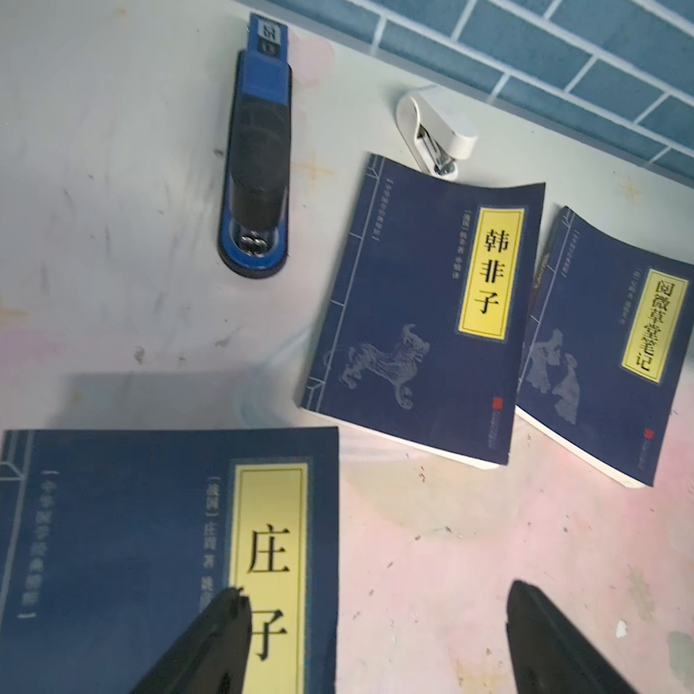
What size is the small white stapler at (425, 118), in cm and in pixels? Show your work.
Real size: about 6.2 cm
Edges: (406, 92), (458, 162)
Apparent size = sqrt((458 - 406)^2 + (162 - 92)^2) = 87 px
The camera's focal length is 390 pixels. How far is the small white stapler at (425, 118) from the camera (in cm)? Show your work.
Distance = focal length * real size / apparent size = 390 * 6.2 / 87 = 27.8 cm
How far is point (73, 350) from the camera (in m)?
0.198
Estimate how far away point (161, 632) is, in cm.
13.9
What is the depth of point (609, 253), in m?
0.332
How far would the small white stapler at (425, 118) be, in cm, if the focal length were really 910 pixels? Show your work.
Distance = focal length * real size / apparent size = 910 * 6.2 / 87 = 64.9 cm
